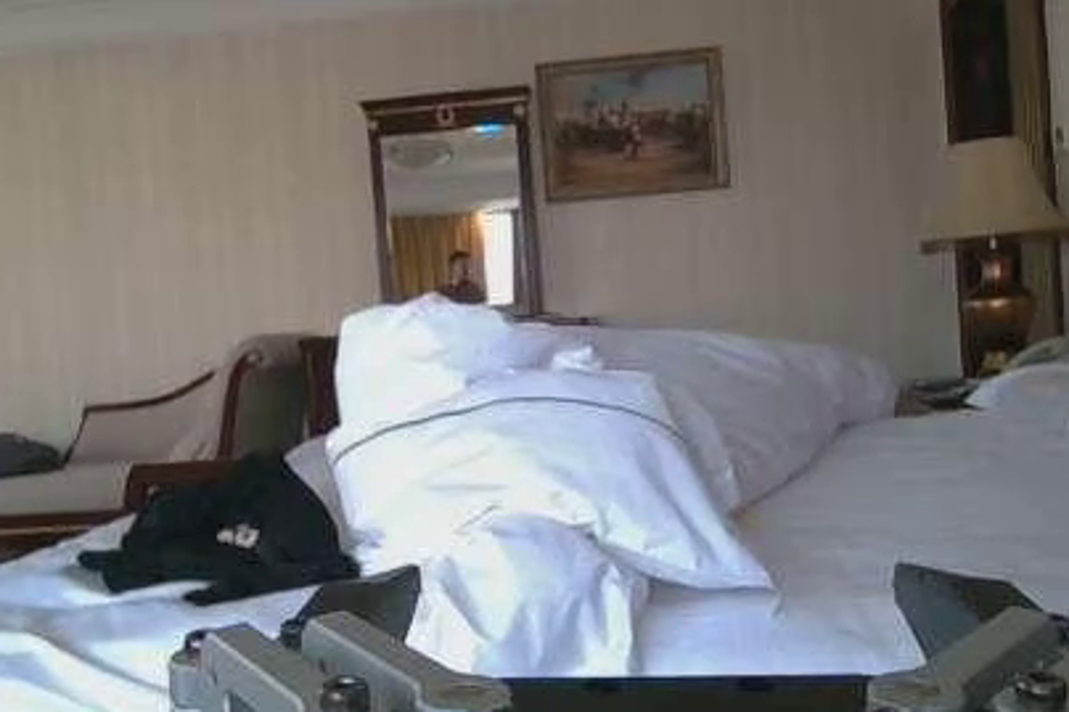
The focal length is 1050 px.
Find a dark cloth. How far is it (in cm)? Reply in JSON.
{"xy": [247, 530], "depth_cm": 127.9}
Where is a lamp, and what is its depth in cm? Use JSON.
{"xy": [988, 199], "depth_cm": 304.7}
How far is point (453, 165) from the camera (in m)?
4.460
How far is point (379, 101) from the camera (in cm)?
440.3
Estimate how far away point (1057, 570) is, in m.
1.111
